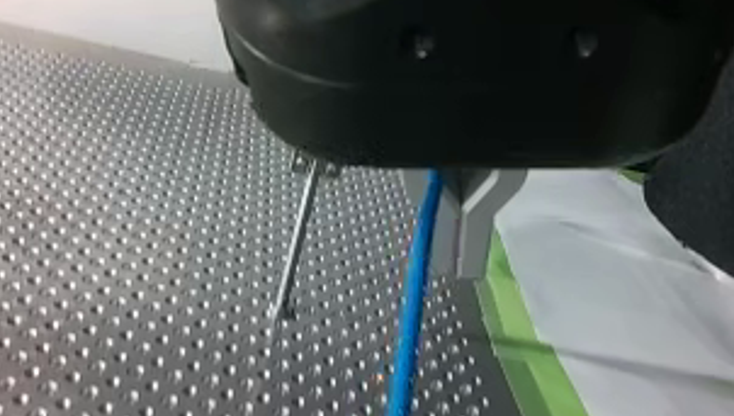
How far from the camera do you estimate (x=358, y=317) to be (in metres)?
0.511

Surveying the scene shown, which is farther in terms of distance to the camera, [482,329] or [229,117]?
[229,117]

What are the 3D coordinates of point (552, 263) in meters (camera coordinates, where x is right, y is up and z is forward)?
(0.172, -0.052, 0.674)

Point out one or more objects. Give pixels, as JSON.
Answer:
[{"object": "cable", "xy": [407, 334]}]

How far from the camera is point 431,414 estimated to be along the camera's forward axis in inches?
17.38

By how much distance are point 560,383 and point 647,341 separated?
5.48 inches

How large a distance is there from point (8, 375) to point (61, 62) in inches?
18.70

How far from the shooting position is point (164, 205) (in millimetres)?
579

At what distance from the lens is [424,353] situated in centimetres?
49.1

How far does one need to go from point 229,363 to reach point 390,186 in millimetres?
322

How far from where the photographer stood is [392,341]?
1.633 feet

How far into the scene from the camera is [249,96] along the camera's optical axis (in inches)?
32.79

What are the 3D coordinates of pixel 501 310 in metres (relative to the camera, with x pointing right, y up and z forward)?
(0.105, -0.079, 0.567)

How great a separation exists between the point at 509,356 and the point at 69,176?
35.8 centimetres

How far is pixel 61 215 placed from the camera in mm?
530

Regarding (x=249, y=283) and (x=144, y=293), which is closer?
(x=144, y=293)

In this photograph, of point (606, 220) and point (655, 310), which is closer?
point (655, 310)

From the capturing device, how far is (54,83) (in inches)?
28.67
